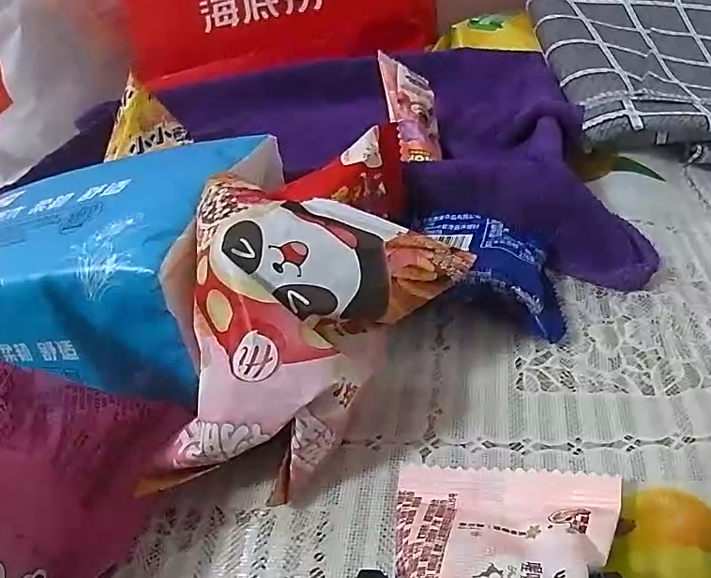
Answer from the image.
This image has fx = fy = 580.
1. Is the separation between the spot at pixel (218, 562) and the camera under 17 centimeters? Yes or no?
yes
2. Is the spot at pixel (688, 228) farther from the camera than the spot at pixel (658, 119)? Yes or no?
no
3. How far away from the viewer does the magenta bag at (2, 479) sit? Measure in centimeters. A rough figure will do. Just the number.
11
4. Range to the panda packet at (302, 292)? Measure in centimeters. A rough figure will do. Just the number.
13
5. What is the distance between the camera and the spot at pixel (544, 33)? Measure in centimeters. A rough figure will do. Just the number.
34
